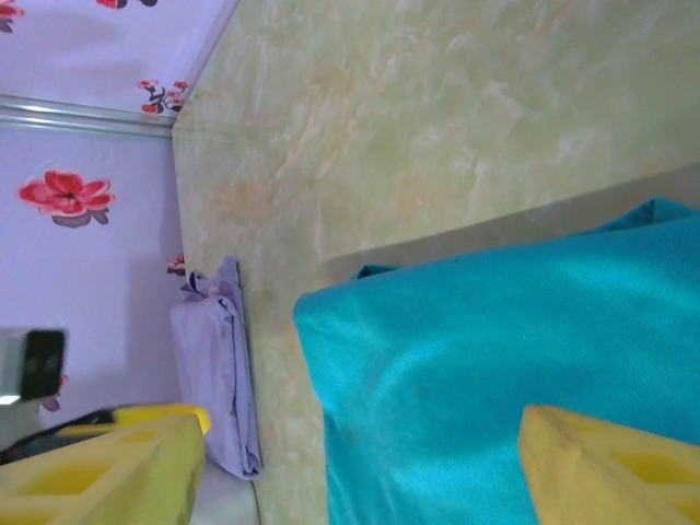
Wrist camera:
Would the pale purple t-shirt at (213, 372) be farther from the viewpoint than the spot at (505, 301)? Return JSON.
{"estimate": true}
